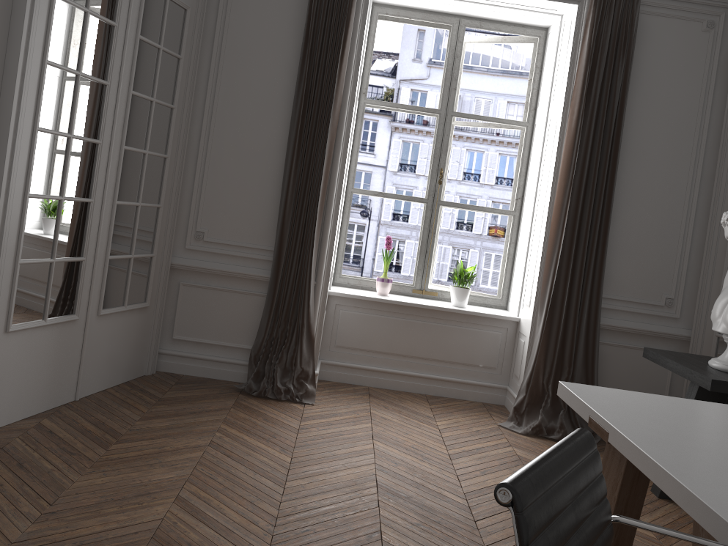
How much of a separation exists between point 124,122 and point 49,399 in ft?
5.30

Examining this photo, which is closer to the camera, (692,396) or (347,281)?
(692,396)

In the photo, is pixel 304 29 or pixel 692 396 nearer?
pixel 692 396

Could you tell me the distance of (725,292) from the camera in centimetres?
365

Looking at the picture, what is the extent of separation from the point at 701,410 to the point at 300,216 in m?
2.78

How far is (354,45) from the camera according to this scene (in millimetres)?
4439

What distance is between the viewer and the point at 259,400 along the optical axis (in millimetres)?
4341

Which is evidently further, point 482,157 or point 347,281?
point 482,157

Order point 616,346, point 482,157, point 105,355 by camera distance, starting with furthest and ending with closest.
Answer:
point 482,157 > point 616,346 > point 105,355

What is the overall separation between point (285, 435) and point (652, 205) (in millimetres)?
3011

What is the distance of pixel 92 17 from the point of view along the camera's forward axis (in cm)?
335

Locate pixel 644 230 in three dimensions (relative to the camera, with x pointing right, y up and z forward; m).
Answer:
(2.02, 0.31, 4.66)

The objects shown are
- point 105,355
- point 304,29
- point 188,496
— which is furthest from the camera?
point 304,29

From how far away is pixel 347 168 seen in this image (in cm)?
492

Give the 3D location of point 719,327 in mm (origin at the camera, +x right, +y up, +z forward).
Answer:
(1938, -297, 3581)

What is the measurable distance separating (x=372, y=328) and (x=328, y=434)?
4.23 feet

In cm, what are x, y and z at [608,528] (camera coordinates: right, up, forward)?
(52, -54, 143)

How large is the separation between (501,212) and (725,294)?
1.96 metres

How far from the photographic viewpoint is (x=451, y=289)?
16.8 ft

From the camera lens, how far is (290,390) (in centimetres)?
443

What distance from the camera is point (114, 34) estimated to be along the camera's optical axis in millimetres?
3531

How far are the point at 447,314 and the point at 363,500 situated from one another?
2.18 metres

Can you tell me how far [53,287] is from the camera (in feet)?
11.4
